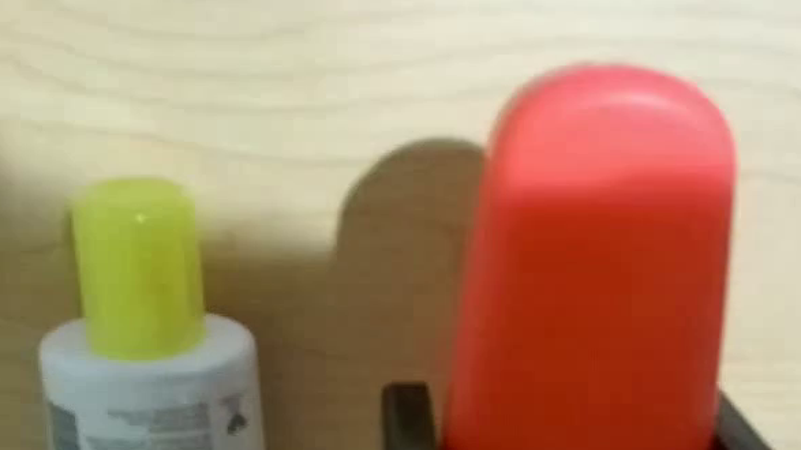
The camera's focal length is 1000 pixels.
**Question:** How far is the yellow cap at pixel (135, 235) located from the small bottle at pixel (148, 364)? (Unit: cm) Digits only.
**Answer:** 2.4

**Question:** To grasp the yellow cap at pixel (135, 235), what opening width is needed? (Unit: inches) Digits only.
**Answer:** 0.8

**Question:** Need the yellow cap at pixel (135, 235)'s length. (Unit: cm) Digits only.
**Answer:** 3.3

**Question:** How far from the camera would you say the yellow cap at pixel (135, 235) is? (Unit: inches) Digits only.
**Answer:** 7.0

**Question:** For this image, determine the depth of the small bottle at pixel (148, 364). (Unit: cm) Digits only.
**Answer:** 18.4

